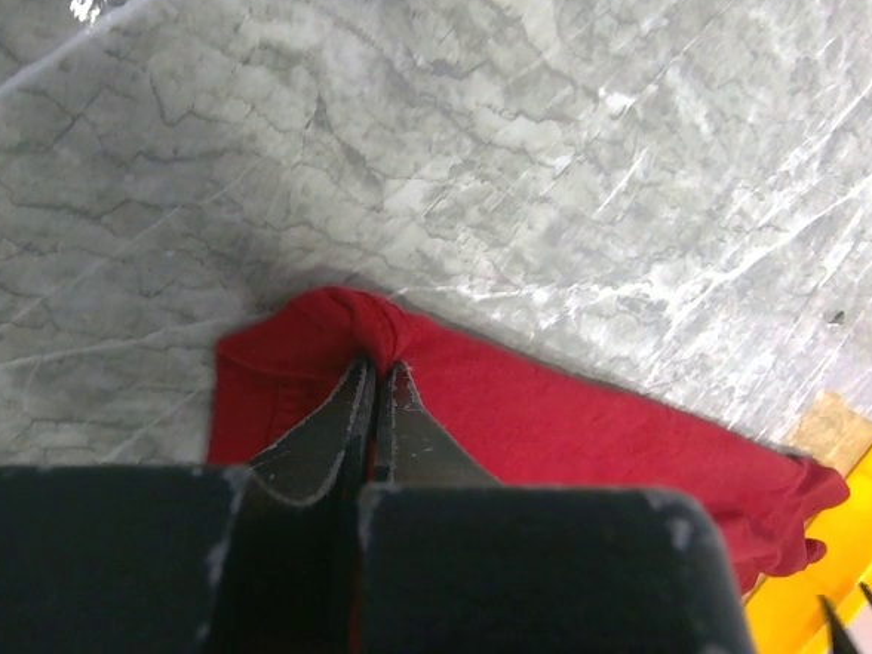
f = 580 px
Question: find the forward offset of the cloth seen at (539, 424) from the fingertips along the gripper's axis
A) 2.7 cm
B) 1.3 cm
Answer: A)

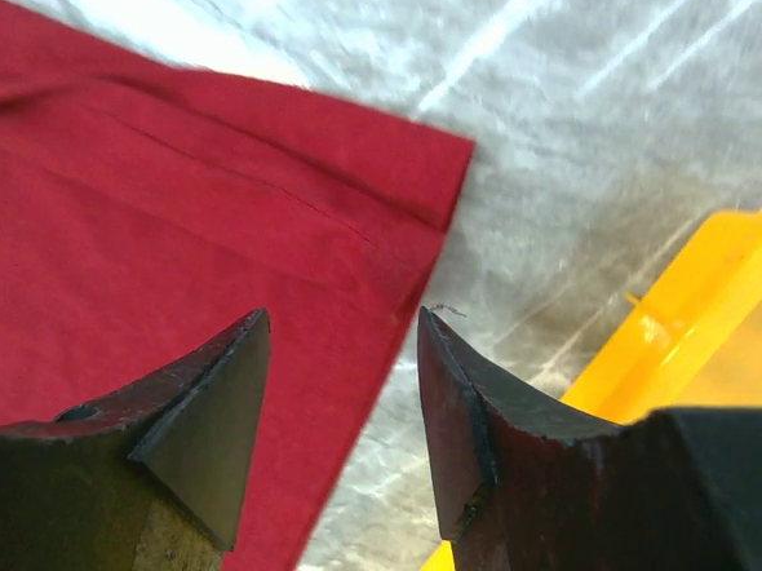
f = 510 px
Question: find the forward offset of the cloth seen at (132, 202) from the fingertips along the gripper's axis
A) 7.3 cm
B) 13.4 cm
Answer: A)

